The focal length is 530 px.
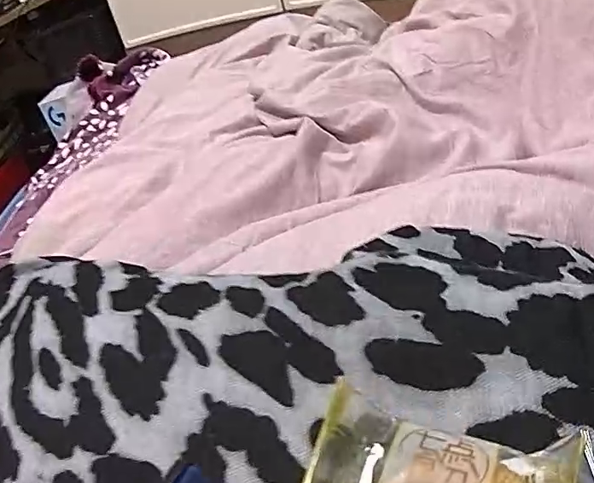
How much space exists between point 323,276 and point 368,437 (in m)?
0.09

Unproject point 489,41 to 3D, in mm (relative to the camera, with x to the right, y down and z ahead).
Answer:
(219, -250, 575)

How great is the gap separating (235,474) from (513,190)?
0.28 meters

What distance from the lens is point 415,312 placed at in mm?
172

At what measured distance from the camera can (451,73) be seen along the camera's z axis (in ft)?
1.91

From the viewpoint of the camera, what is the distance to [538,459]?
9.8 centimetres

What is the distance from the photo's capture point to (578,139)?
17.39 inches

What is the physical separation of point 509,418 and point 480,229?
19.2 cm

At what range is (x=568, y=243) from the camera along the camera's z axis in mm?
301

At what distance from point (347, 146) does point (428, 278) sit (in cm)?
36.6

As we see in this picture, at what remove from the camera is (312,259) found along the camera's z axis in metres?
0.37

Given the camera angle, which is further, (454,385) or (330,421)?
(454,385)

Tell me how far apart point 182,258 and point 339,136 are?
205mm

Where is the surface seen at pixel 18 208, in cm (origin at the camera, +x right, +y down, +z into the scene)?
(-56.9, -8.4, 95.8)

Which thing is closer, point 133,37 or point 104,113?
point 104,113

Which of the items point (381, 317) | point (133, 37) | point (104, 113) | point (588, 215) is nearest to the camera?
point (381, 317)

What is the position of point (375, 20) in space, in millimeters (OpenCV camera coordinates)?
(127, -408, 898)

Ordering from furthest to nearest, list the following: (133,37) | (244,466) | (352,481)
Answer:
1. (133,37)
2. (244,466)
3. (352,481)

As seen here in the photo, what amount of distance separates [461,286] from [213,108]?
588 millimetres

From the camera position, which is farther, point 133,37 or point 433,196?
point 133,37

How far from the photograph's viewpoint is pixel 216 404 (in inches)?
6.46

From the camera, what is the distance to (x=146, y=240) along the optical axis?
1.628 ft

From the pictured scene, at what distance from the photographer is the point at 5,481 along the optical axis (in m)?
0.17
